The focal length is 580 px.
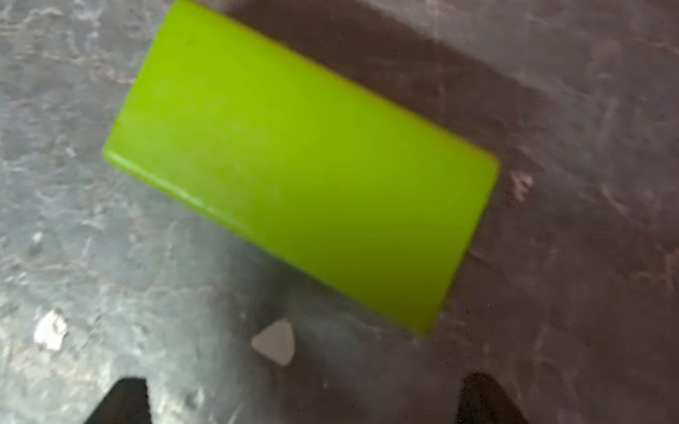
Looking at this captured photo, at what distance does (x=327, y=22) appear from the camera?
0.398 ft

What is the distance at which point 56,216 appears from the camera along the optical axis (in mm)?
126

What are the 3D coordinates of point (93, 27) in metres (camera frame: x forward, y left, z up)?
(0.121, 0.055, 0.038)

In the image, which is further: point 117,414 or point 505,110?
point 505,110

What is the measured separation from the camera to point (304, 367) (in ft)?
0.427

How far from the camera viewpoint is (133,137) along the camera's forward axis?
0.317 feet

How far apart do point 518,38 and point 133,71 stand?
8.3cm

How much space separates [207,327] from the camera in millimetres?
129

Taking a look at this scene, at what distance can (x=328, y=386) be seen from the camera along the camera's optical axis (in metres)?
0.131

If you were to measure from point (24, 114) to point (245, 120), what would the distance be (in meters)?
0.060

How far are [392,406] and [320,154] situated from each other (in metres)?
0.058

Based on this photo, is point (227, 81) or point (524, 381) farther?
point (524, 381)

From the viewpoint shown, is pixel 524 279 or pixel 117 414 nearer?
pixel 117 414

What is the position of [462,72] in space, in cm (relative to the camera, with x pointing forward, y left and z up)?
(12.3, -2.6, 2.8)

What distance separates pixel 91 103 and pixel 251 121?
48 mm

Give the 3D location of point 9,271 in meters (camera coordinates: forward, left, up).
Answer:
(0.127, 0.072, -0.011)

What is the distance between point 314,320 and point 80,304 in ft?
0.165

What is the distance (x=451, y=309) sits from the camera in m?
0.129

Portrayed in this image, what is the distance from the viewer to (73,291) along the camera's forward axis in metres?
0.127

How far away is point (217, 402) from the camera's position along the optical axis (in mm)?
131

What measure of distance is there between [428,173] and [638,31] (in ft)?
0.202
